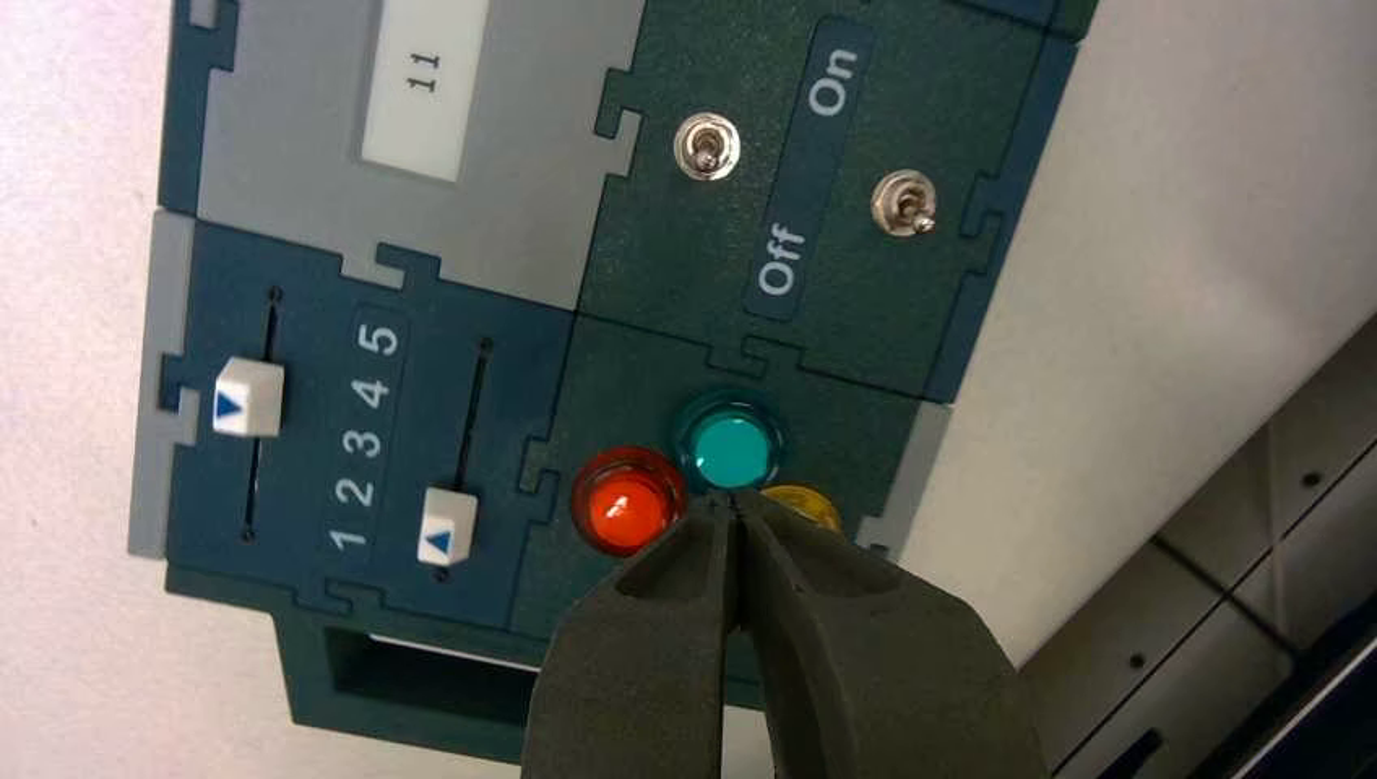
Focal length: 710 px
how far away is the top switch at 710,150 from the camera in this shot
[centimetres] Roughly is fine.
Looks like 18 centimetres.

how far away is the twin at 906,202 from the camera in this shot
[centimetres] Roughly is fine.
Looks like 19 centimetres.

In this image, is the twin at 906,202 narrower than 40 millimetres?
yes

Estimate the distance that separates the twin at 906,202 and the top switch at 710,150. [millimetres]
It comes to 54 millimetres.

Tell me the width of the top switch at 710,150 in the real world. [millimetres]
The top switch at 710,150: about 17 millimetres.

